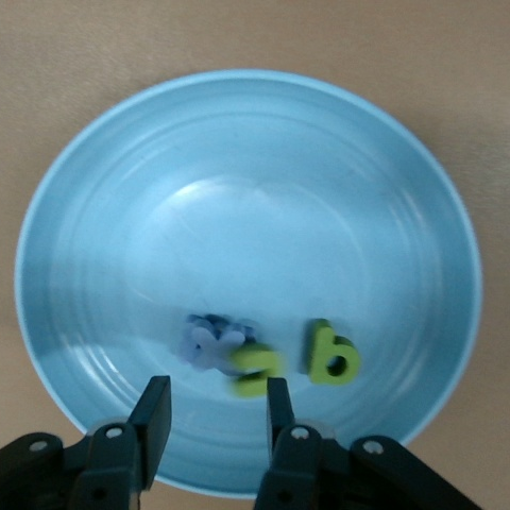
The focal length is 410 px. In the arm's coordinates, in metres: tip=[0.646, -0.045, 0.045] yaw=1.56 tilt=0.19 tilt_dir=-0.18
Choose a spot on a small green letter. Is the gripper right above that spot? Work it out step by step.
Small green letter: pixel (335, 363)
Going straight down, the gripper lands at: (222, 372)
Error right in the picture ≈ 0.055 m
Error up in the picture ≈ -0.002 m
Picture right, in the arm's axes = (cos(yaw), sin(yaw)) = (cos(1.56), sin(1.56)) = (0.011, 1.000)
Picture up, in the arm's axes = (-sin(yaw), cos(yaw)) = (-1.000, 0.011)
Move = error right × picture right + error up × picture up = 0.055 × (0.011, 1.000) + (-0.002) × (-1.000, 0.011) = (0.003, 0.055) m
Goal = tip + move = (0.646, -0.045) + (0.003, 0.055) = (0.649, 0.010) m
Length of the move = √(0.003² + 0.055²) = 0.055 m
Lined up (within 0.02 m)? 0.055 ≥ 0.02, so no
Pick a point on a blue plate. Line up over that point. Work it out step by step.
Blue plate: pixel (261, 197)
Going straight down, the gripper lands at: (222, 372)
Error right in the picture ≈ 0.019 m
Error up in the picture ≈ 0.081 m
Picture right, in the arm's axes = (cos(yaw), sin(yaw)) = (cos(1.56), sin(1.56)) = (0.011, 1.000)
Picture up, in the arm's axes = (-sin(yaw), cos(yaw)) = (-1.000, 0.011)
Move = error right × picture right + error up × picture up = 0.019 × (0.011, 1.000) + 0.081 × (-1.000, 0.011) = (-0.081, 0.020) m
Goal = tip + move = (0.646, -0.045) + (-0.081, 0.020) = (0.565, -0.025) m
Length of the move = √((-0.081)² + 0.020²) = 0.083 m
Lined up before the move (within 0.02 m)? 0.083 ≥ 0.02, so no
